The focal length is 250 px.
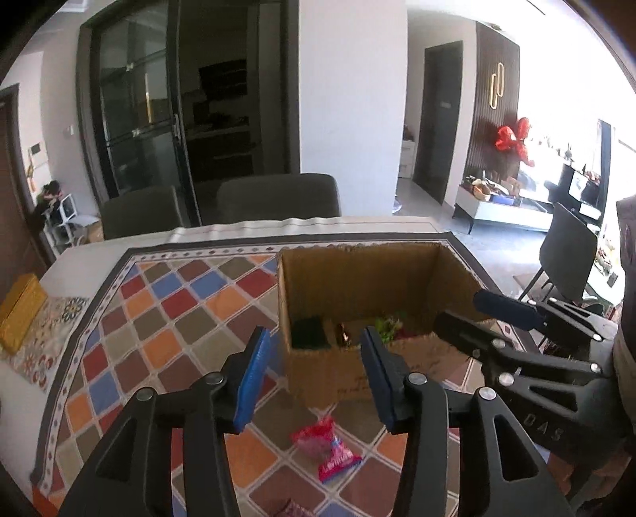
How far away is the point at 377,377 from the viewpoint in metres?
0.088

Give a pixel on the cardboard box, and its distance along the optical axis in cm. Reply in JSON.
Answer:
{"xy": [350, 374], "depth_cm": 22.0}

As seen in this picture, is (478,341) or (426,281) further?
(426,281)

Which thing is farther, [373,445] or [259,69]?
[259,69]

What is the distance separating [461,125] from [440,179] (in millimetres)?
856

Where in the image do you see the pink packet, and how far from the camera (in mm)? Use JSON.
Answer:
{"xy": [325, 448], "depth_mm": 221}

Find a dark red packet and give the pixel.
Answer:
[296,508]

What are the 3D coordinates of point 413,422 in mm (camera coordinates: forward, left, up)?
(61, -31, -48)

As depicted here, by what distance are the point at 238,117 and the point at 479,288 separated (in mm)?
3453

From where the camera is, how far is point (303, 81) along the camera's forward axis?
3.224 ft

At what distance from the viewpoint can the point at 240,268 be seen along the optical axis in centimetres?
51.1

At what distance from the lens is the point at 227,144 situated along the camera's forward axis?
2.788 meters

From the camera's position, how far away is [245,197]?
2.206 ft

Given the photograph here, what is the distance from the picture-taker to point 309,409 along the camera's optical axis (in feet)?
0.926

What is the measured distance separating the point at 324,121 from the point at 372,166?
1.285 feet

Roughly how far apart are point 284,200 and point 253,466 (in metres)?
0.644

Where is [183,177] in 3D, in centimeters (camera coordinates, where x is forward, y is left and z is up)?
(133.1, 85.2, 59.8)

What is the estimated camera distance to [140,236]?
646mm

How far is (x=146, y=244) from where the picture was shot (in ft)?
1.973

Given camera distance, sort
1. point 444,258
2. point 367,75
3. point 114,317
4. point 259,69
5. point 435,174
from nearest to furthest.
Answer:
point 444,258
point 114,317
point 367,75
point 259,69
point 435,174
